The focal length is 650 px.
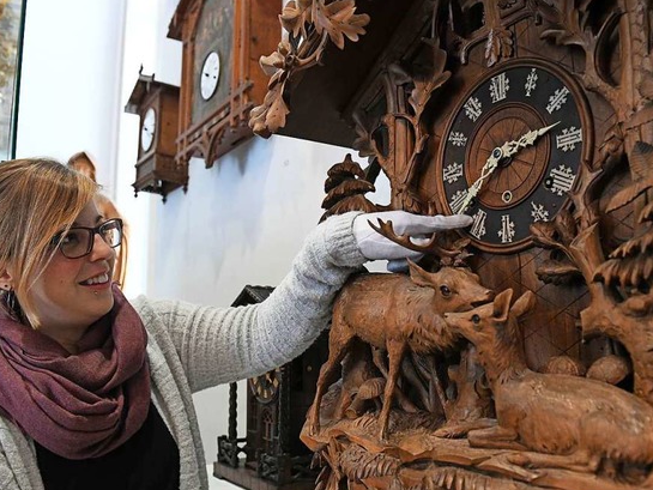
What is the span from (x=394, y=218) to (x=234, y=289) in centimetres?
138

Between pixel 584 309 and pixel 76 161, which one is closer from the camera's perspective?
pixel 584 309

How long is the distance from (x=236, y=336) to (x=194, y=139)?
1.29 m

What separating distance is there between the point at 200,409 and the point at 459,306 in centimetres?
181

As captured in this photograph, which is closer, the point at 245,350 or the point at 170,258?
the point at 245,350

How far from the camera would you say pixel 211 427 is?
86.9 inches

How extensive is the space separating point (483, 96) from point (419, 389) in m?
0.37

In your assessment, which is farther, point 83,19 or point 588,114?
point 83,19

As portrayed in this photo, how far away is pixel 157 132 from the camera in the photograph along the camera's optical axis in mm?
2508

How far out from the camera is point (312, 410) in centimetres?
88

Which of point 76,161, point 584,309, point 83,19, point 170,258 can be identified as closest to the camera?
point 584,309

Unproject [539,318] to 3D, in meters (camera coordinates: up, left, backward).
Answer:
(-0.08, -0.23, -0.71)

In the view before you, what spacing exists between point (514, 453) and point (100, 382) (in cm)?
56

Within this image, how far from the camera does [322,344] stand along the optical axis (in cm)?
147

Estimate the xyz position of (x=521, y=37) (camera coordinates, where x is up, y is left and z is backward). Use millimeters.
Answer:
(243, -229, -767)

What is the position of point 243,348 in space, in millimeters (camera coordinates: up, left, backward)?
(-166, 133, -1048)

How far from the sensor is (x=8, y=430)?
819mm

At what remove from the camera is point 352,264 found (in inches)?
33.4

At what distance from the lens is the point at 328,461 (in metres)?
0.83

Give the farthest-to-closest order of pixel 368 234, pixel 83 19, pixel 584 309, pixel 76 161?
pixel 83 19 → pixel 76 161 → pixel 368 234 → pixel 584 309

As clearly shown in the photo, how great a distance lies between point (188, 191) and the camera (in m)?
2.55

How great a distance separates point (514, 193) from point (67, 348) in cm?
66

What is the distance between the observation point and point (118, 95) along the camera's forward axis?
3.23 m
